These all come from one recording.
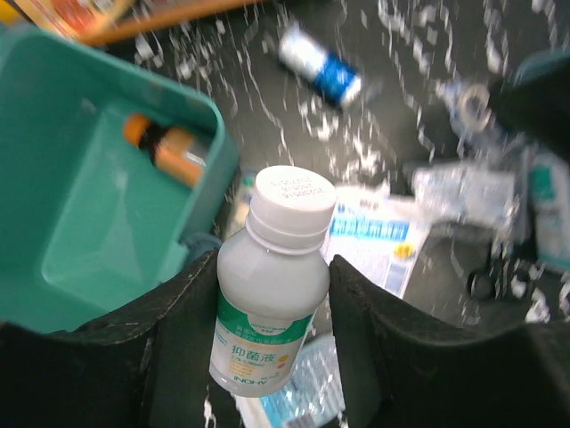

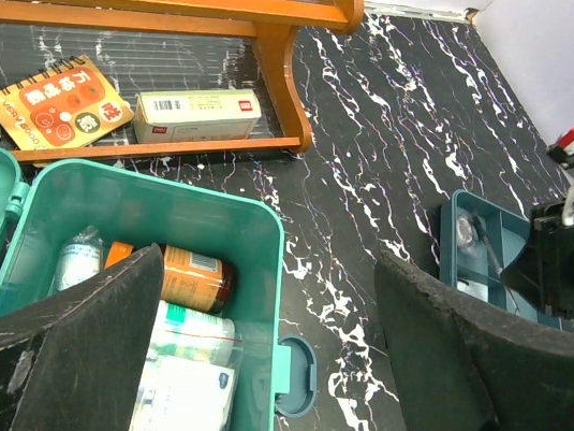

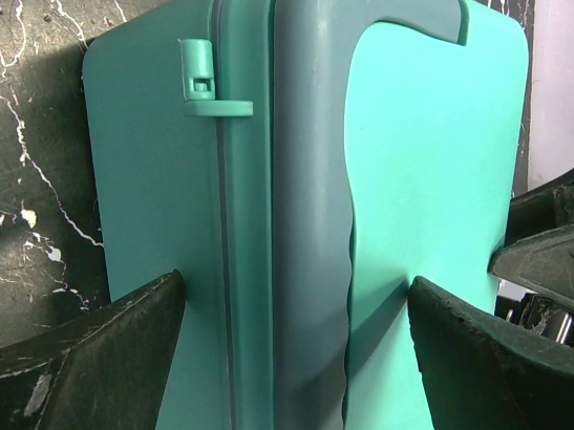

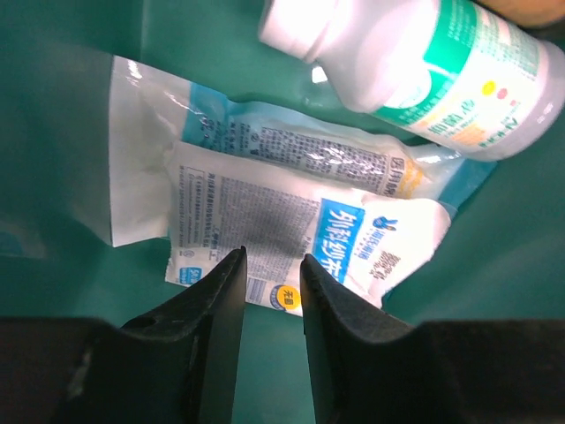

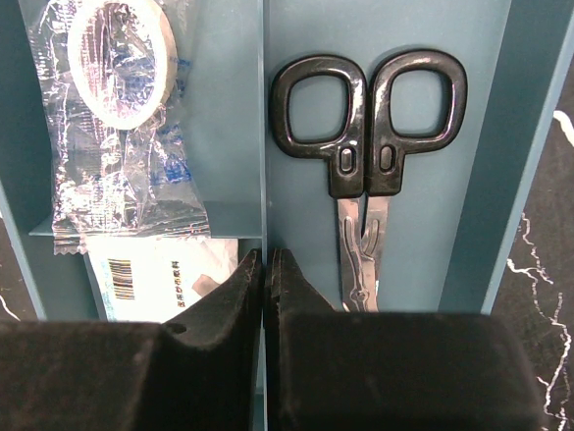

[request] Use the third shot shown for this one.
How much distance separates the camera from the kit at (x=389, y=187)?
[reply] It's about 124 millimetres away.
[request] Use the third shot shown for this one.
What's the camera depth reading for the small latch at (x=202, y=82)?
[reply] Somewhere near 111 millimetres.
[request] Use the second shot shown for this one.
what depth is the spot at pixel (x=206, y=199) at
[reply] I'd say 283 millimetres.
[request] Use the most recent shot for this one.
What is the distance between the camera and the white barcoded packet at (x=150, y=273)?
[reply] 164 millimetres, roughly.
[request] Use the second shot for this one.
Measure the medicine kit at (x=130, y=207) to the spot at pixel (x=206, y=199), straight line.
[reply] I'd say 57 millimetres.
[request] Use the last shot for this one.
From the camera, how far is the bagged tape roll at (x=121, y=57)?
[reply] Depth: 136 millimetres.
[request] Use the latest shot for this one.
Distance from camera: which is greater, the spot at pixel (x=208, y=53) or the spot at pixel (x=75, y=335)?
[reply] The spot at pixel (x=208, y=53) is farther.
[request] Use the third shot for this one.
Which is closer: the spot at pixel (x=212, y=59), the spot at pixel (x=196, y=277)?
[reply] The spot at pixel (x=212, y=59).
